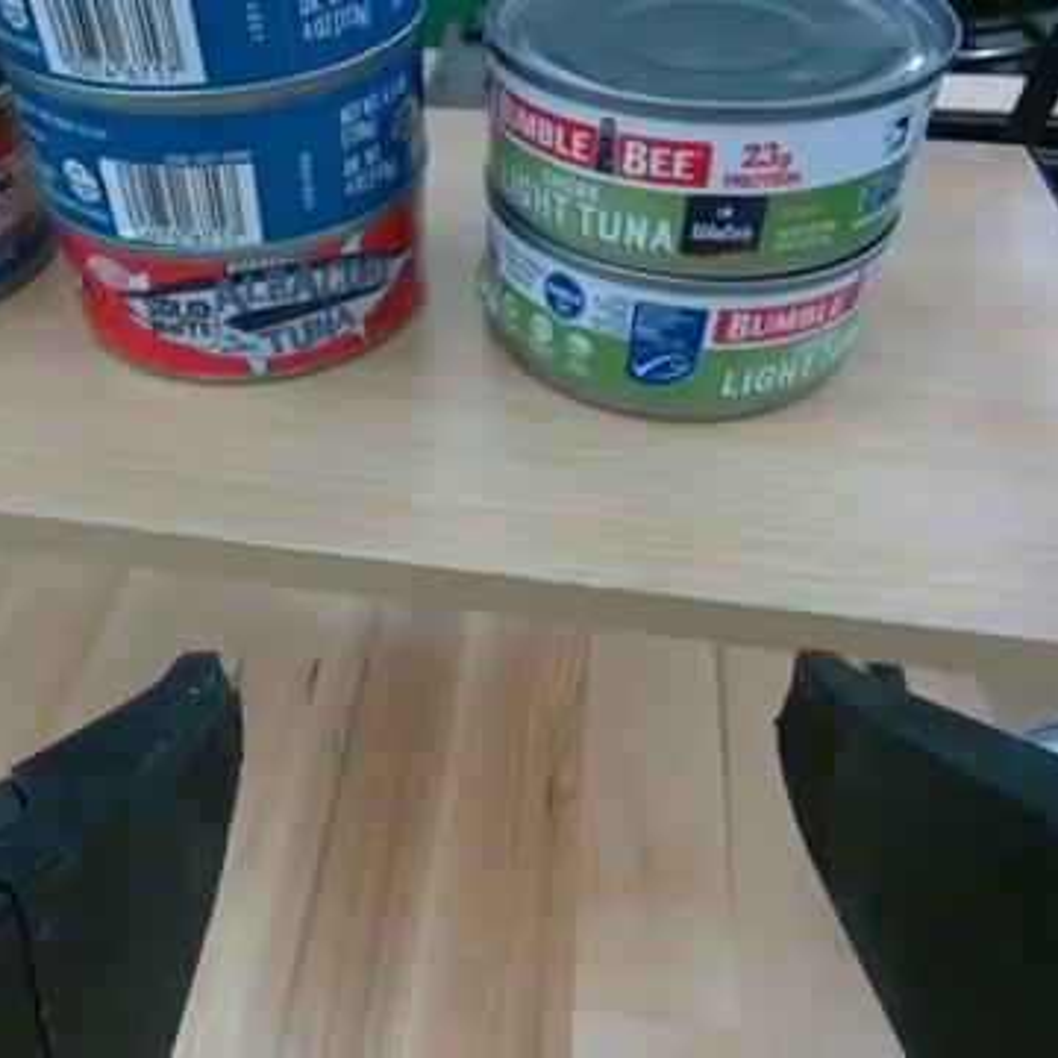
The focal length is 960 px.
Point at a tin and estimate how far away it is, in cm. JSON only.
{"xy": [709, 127], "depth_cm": 16.4}
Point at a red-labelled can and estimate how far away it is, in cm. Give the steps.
Location: (277, 310)
Endpoints: (85, 310), (421, 273)
Apparent size = √((421 − 85)² + (310 − 273)²) = 338 px
True size ≈ 8.1 cm
Distance from the camera = focal length × true size ÷ apparent size = 960 × 8.1 ÷ 338 = 23.0 cm
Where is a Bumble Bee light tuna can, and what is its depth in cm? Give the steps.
Location: (656, 348)
Endpoints: (486, 303), (855, 334)
Apparent size = √((855 − 486)² + (334 − 303)²) = 370 px
True size ≈ 8.2 cm
Distance from the camera = focal length × true size ÷ apparent size = 960 × 8.2 ÷ 370 = 21.3 cm
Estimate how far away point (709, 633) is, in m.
0.181
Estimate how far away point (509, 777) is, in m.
0.337
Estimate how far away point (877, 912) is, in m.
0.087
